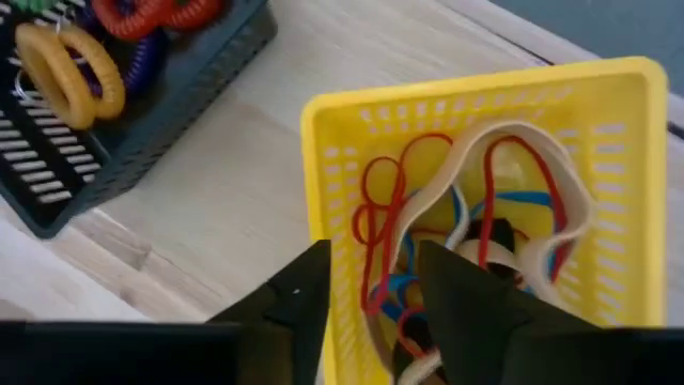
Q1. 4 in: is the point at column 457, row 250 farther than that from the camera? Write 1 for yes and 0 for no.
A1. 1

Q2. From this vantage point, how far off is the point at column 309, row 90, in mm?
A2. Roughly 184 mm.

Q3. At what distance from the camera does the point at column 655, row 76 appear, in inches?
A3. Roughly 4.3 in.

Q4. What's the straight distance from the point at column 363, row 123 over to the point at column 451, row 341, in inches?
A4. Roughly 3.8 in.

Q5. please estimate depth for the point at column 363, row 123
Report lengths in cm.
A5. Roughly 14.9 cm.

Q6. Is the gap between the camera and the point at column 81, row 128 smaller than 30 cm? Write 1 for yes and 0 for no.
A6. 1

